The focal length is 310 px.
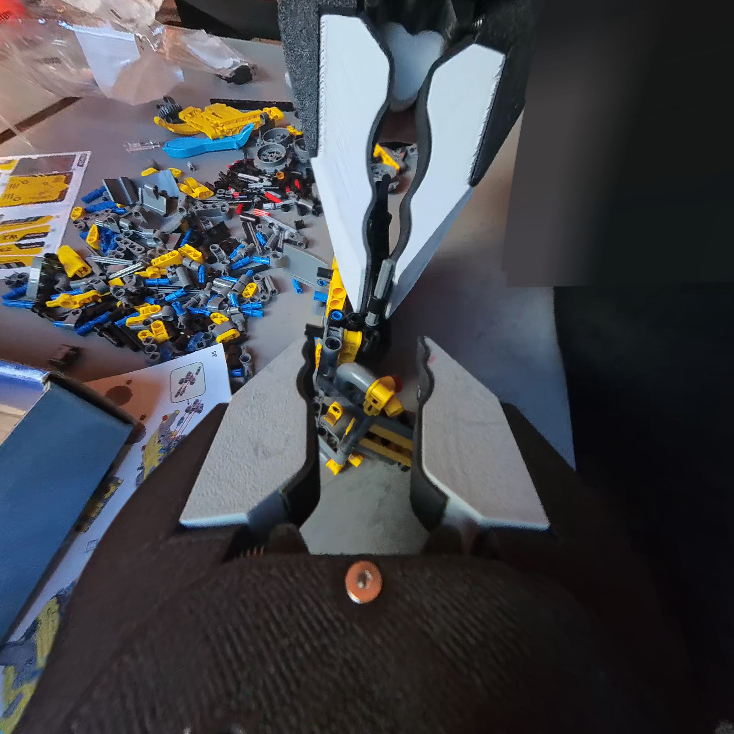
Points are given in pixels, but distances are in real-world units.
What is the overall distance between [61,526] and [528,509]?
19.4 cm

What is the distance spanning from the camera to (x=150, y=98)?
1.252ft

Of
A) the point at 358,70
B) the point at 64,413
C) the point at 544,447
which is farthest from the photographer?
the point at 64,413

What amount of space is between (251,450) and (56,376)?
4.50 inches

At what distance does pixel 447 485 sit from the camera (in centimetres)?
6.9

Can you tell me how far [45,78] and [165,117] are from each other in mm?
104

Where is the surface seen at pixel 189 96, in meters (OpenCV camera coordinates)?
(-0.235, -0.359, 0.408)

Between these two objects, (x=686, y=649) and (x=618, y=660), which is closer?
(x=618, y=660)

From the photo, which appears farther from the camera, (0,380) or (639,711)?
(0,380)

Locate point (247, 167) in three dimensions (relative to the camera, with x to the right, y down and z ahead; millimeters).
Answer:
(-122, -204, 314)

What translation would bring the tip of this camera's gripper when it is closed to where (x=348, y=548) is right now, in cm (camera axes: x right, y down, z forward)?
(-0.9, 10.8, 0.5)

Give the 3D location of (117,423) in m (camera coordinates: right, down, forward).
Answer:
(-0.131, 0.029, 0.162)

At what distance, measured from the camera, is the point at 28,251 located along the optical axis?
252 millimetres

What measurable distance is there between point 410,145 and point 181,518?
0.414m

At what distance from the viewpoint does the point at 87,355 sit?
0.207 meters

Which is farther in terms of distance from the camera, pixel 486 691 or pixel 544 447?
pixel 544 447

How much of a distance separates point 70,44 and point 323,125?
1.255ft

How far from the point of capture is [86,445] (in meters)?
0.146

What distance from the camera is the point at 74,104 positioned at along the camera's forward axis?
0.382 meters

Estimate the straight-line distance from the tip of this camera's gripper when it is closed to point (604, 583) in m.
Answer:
0.119

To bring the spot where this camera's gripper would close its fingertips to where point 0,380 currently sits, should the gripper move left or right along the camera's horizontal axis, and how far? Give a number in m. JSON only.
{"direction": "left", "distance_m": 0.161}

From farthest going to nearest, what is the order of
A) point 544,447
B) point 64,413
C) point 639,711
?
point 64,413 > point 544,447 > point 639,711

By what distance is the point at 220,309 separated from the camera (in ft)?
0.733

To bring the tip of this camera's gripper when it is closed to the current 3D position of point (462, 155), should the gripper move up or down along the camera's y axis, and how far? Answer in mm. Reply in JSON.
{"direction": "up", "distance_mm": 65}

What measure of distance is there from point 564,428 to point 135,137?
1.698 ft

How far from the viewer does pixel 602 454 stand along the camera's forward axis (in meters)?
0.184

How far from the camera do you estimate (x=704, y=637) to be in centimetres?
14.3
